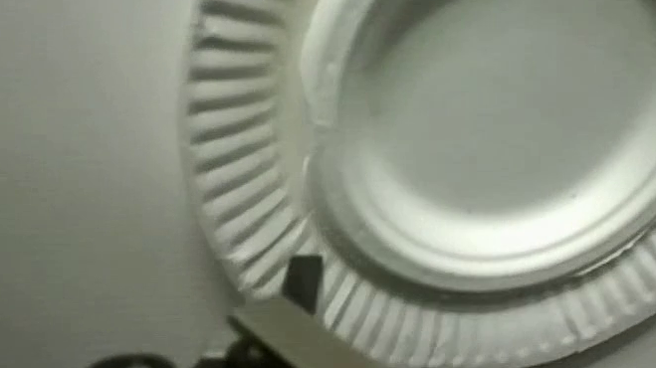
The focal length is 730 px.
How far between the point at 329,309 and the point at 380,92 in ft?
0.276

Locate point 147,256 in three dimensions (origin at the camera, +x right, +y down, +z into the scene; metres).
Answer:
(-0.061, 0.024, 0.250)

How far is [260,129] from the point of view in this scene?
22.6 centimetres

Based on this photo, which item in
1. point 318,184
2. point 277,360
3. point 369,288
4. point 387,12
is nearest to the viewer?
point 277,360

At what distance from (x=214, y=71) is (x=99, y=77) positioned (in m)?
0.034

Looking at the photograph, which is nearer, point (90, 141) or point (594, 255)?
point (90, 141)

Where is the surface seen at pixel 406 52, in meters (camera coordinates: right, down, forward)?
(0.025, -0.042, 0.230)

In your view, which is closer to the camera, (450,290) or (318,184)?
(318,184)

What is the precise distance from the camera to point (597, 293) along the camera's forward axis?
28.8 centimetres

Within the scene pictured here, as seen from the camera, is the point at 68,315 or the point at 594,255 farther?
the point at 594,255

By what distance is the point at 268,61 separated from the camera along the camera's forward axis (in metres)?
0.216

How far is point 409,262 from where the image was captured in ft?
0.881

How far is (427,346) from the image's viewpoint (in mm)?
288

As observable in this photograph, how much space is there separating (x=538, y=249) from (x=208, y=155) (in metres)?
0.133

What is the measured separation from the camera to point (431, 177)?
0.257 meters

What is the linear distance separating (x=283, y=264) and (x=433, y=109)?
0.073 metres

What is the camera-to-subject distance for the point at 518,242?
275 mm

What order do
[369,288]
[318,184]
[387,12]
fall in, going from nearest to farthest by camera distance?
[387,12] < [318,184] < [369,288]

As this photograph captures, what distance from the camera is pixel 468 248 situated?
272 mm

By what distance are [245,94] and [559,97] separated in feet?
0.361

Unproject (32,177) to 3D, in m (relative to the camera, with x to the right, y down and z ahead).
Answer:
(-0.090, -0.002, 0.228)

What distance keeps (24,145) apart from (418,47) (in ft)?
0.404

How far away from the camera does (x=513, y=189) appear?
0.266m
